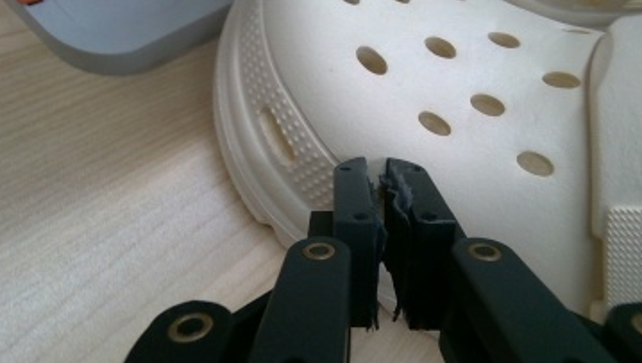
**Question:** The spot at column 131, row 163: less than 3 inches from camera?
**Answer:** no

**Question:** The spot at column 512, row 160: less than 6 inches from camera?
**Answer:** yes

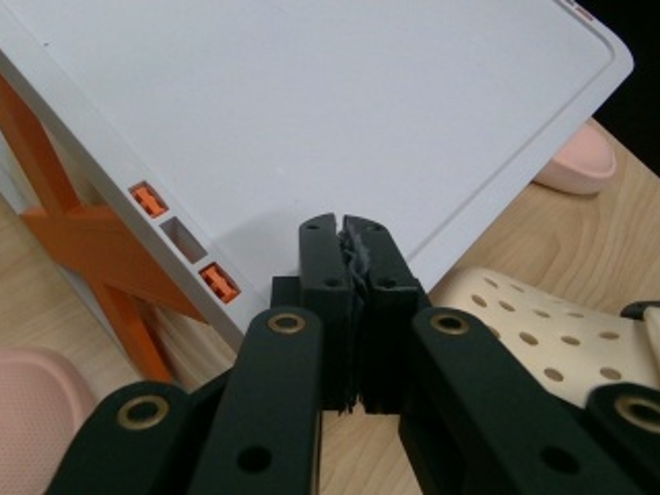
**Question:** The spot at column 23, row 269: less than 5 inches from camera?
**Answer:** no

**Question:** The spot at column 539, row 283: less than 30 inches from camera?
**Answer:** yes

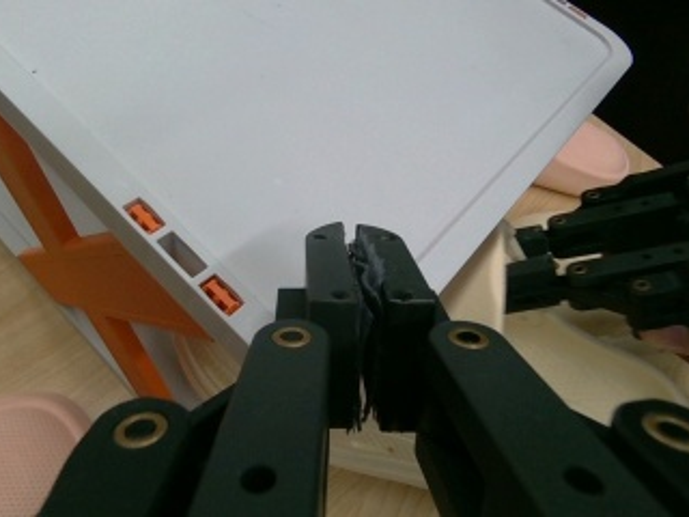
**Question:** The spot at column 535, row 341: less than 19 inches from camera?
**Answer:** yes

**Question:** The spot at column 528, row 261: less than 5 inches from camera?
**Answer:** no

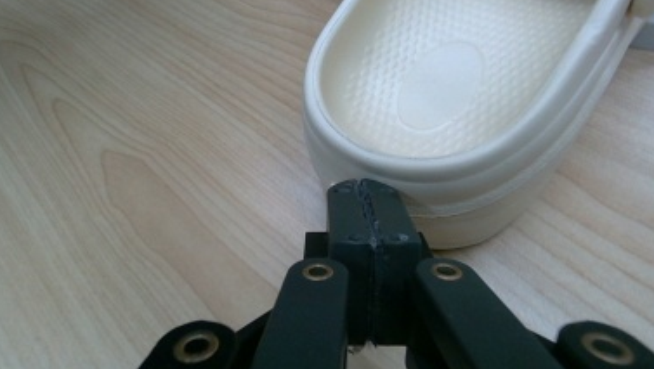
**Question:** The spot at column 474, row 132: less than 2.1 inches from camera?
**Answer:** no

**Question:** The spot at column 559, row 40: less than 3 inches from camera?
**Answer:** no

